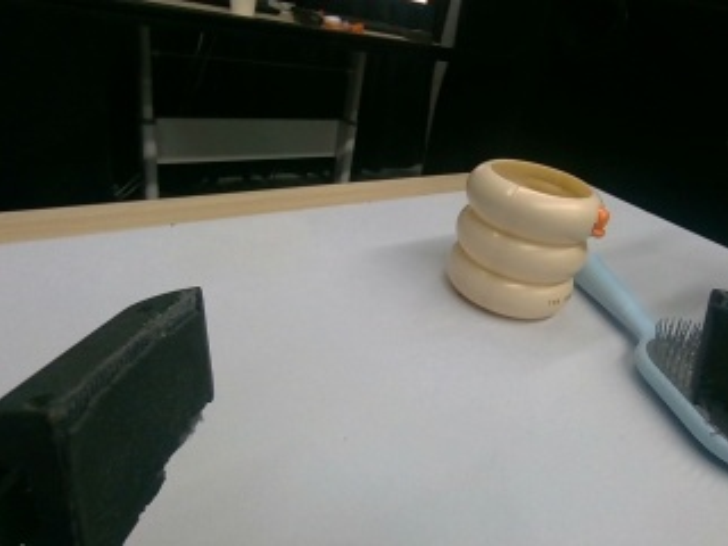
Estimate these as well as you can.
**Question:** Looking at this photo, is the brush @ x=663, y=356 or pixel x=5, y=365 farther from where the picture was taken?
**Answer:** The brush @ x=663, y=356

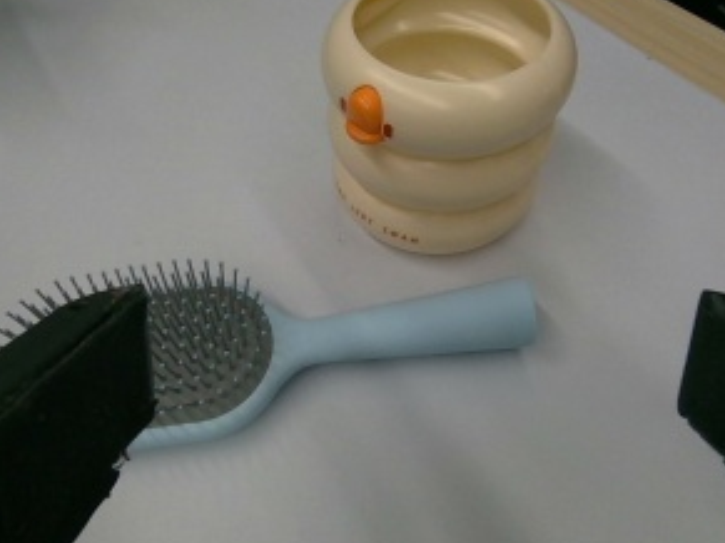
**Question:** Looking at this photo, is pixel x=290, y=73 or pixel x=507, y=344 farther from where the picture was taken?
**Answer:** Pixel x=290, y=73

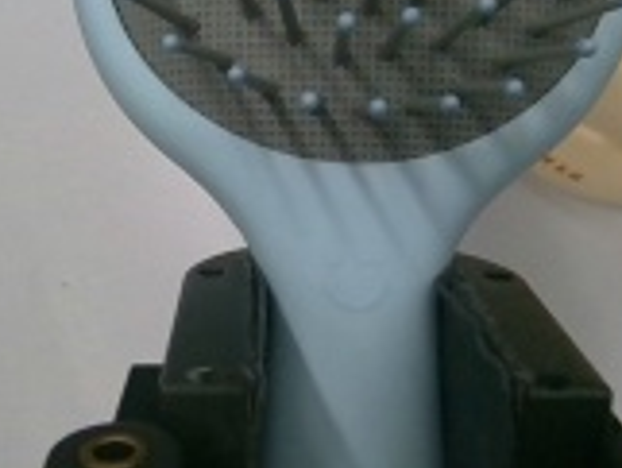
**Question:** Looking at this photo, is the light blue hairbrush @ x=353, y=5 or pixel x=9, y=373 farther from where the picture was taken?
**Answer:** Pixel x=9, y=373

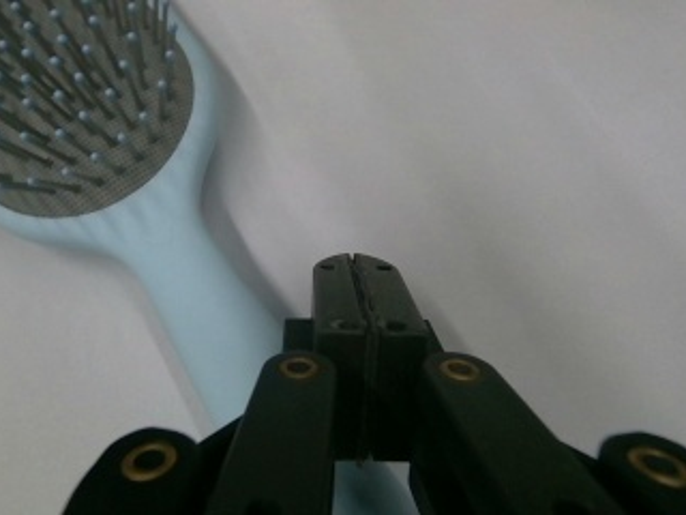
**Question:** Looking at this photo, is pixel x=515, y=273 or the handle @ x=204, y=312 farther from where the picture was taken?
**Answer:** Pixel x=515, y=273

